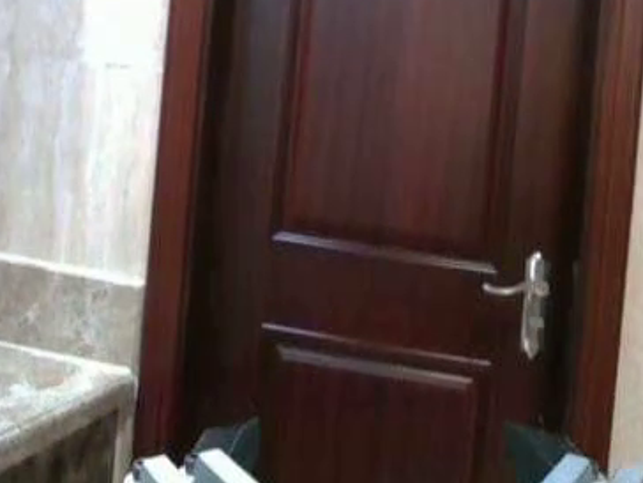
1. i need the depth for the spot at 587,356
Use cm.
Approximately 91.4 cm.
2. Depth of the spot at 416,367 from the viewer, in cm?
It's about 105.7 cm away.
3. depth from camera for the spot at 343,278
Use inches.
Depth: 42.4 in.
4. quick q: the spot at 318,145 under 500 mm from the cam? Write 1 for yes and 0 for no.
0
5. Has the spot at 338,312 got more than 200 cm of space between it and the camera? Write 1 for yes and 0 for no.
0
